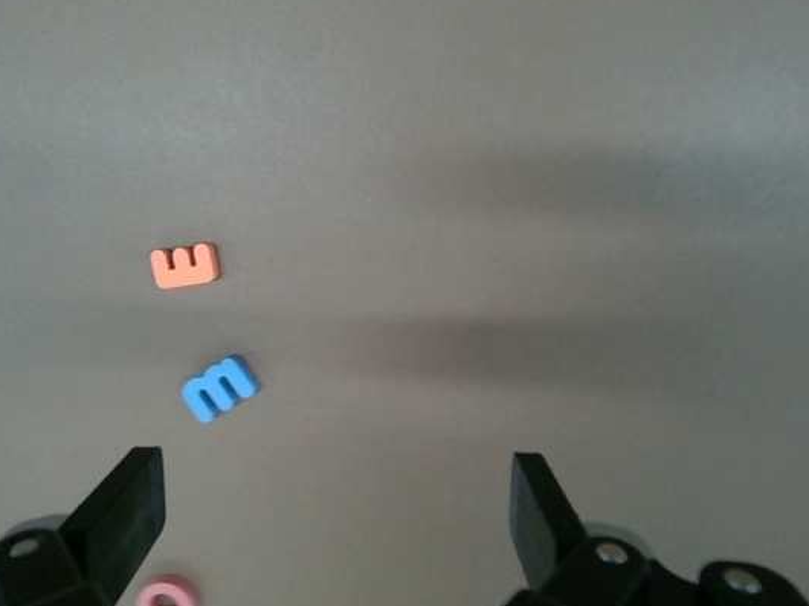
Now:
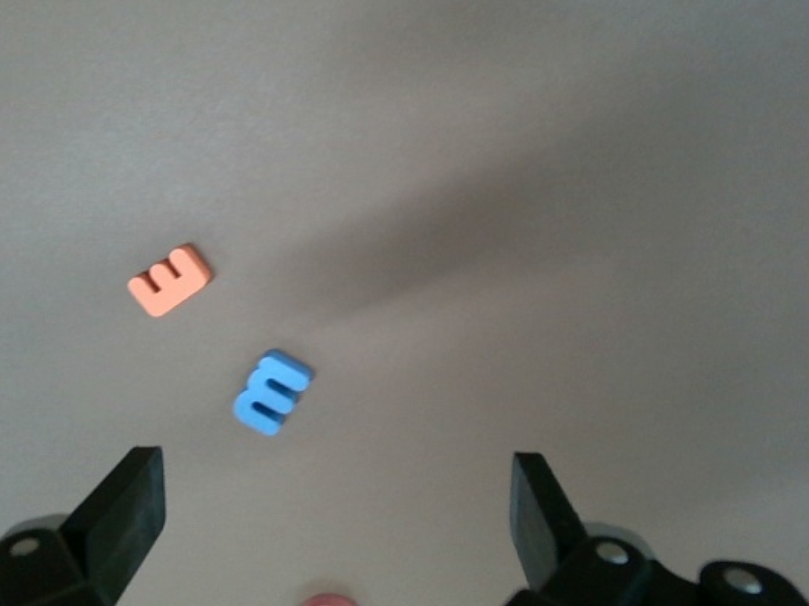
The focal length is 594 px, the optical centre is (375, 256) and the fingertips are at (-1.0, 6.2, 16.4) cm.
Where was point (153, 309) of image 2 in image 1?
[161, 280]
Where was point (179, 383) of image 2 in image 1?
[150, 347]
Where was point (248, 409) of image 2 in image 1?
[194, 393]
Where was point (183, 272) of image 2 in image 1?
[199, 263]
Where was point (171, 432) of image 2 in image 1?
[124, 384]
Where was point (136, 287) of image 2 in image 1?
[156, 258]
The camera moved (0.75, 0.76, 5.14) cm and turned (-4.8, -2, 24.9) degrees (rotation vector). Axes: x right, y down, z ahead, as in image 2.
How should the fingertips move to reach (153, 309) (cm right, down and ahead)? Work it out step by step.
Match in image 1: (161, 280)
Lens distortion: small
With the camera's turn undone = (161, 280) rotated by (4.8, 2, -24.9) degrees = (204, 314)
Disparity in x = 204 − 153 = 51 px
Pixels from centre = 204 − 375 = -171 px
Depth = (focal length × move right − pixels from centre × move ahead) ÷ disparity = (594 × 0.75 − (-171) × 5.14) ÷ 51 = (445.5 − (-878.94)) ÷ 51 = 1324.44 ÷ 51 = 26.0 cm
Right of the camera = (x − centre x) × depth ÷ focal length = (153 − 375) × 26.0 ÷ 594 = -9.7 cm
Down from the camera = (y − centre y) × depth ÷ focal length = (309 − 256) × 26.0 ÷ 594 = 2.3 cm
From the fingertips = (right, down, depth) − fingertips = (-9.7, 2.3, 26.0) − (-1.0, 6.2, 16.4) = (-8.7, -3.9, 9.6) cm
If I closed now, would that point be between the fingertips? no
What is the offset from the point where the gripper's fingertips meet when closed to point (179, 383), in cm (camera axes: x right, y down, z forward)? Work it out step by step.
Match in image 1: (150, 347)
Lens distortion: small
With the camera's turn undone = (150, 347) rotated by (4.8, 2, -24.9) degrees = (223, 377)
Disparity in x = 223 − 179 = 44 px
Pixels from centre = 223 − 375 = -152 px
Depth = (focal length × move right − pixels from centre × move ahead) ÷ disparity = (594 × 0.75 − (-152) × 5.14) ÷ 44 = (445.5 − (-781.28)) ÷ 44 = 1226.78 ÷ 44 = 27.9 cm
Right of the camera = (x − centre x) × depth ÷ focal length = (179 − 375) × 27.9 ÷ 594 = -9.2 cm
Down from the camera = (y − centre y) × depth ÷ focal length = (383 − 256) × 27.9 ÷ 594 = 6.0 cm
From the fingertips = (right, down, depth) − fingertips = (-9.2, 6.0, 27.9) − (-1.0, 6.2, 16.4) = (-8.2, -0.2, 11.5) cm
If I closed now, would that point be between the fingertips? no
